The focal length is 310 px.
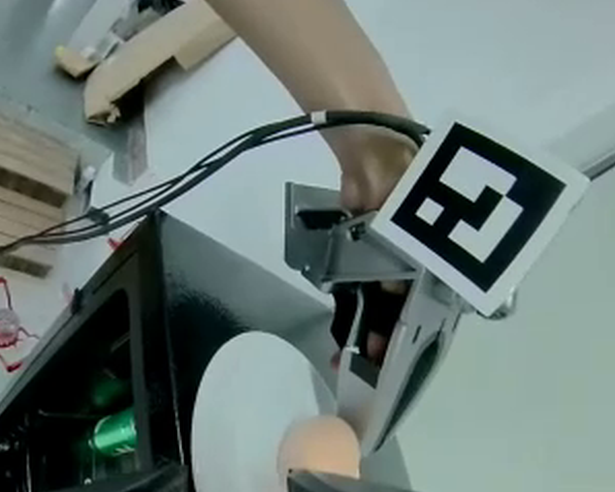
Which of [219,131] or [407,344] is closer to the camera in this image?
[407,344]

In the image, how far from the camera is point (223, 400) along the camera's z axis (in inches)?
5.28

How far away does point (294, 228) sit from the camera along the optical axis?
21.6 centimetres

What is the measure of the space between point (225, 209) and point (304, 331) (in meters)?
0.750

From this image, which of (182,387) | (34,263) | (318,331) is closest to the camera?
(182,387)

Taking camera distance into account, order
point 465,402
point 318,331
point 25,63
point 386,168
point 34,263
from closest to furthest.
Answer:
point 386,168 < point 318,331 < point 465,402 < point 34,263 < point 25,63

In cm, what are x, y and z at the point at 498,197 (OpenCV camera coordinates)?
(7.7, -2.1, 12.4)

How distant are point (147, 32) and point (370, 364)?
2272 mm

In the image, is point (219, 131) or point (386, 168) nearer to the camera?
point (386, 168)

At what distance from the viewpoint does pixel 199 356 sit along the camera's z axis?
0.139m

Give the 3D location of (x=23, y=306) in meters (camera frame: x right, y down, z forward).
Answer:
(-1.089, 0.192, 0.877)

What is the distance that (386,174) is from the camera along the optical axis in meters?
0.183

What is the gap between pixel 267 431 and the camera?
0.477 feet

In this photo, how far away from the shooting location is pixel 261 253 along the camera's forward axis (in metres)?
0.801

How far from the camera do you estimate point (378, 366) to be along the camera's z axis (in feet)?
0.528

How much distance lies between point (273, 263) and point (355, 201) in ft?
1.925

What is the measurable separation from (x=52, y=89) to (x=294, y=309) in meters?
2.016

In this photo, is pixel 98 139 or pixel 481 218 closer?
pixel 481 218

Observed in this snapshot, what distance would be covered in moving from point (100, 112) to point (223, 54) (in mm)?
739

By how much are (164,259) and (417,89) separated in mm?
771

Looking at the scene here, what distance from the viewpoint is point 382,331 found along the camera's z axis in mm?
169

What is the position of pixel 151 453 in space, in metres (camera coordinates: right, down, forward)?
(-0.065, 0.089, 0.103)

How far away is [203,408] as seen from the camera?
12.1 cm
